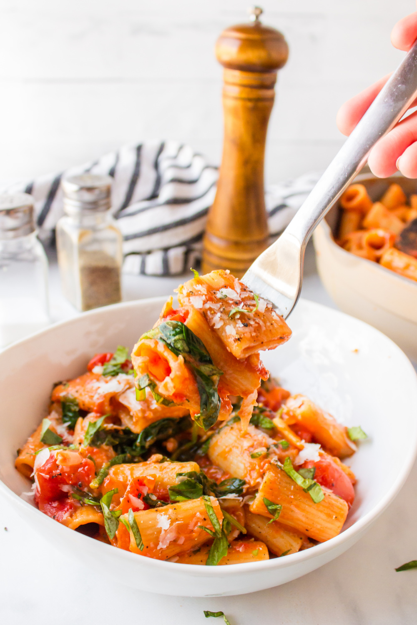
From the viewpoint of this photo, the glass spice shaker at 89,243 is sixty-five centimetres away.
The segment joining the wooden pepper grinder at 243,146 and the glass spice shaker at 89,243 has a length of fourteen centimetres.
To fit around the metal shaker lid at 87,192, the fingers should spread three centimetres.
A grasp on the glass spice shaker at 89,243 requires a jaw opening of about five centimetres.
